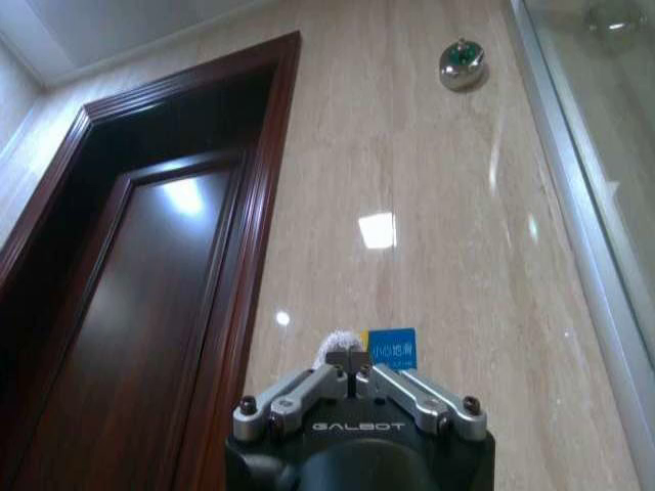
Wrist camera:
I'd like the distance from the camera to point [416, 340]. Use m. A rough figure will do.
0.48 m.
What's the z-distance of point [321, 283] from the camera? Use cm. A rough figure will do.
57 cm.
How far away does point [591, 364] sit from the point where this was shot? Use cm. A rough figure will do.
39 cm.
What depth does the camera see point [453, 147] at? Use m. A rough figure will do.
0.62 m.
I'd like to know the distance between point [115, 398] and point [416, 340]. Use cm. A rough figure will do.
68 cm.
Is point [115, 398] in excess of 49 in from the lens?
No.
